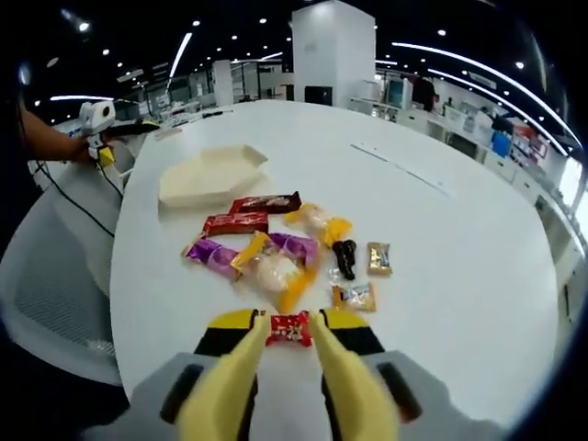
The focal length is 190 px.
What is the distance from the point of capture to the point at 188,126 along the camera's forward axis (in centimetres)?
87.3

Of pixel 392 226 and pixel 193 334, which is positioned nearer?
pixel 193 334

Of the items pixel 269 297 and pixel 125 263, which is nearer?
pixel 269 297

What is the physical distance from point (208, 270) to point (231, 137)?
0.521 m

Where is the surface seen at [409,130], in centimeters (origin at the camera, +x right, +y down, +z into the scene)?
(57.9, -45.9, 72.2)

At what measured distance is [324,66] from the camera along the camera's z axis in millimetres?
2191

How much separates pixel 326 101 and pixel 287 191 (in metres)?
2.823

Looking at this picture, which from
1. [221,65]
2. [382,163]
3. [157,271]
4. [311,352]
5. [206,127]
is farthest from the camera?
[221,65]

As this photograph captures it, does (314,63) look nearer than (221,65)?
Yes

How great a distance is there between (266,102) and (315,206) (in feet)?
5.140

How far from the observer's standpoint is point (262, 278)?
0.160 m

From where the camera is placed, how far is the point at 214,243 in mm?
196

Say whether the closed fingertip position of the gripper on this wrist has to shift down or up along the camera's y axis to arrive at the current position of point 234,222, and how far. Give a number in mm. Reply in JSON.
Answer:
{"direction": "up", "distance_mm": 59}

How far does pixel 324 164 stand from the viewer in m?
0.375

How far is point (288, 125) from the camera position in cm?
65.4

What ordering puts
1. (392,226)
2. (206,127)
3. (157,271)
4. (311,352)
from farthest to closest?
(206,127), (392,226), (157,271), (311,352)

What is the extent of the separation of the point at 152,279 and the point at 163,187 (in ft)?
0.614

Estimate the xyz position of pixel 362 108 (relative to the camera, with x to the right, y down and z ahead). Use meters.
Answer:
(1.242, -1.996, 2.698)

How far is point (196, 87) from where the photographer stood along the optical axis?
455.5 centimetres

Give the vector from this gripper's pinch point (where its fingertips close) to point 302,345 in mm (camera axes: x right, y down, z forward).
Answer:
(-1, 41, 6)

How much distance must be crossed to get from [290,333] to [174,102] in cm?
660.0

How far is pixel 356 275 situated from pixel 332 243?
1.75 inches

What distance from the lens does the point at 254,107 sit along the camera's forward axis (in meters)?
1.154

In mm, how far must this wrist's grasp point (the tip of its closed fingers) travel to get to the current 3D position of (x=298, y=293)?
38

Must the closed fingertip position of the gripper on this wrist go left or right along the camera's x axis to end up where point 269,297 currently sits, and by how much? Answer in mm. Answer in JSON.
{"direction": "left", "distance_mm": 30}

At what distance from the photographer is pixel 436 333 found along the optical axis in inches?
4.78

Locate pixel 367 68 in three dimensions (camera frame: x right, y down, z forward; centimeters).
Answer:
(130.8, -266.2, 226.0)
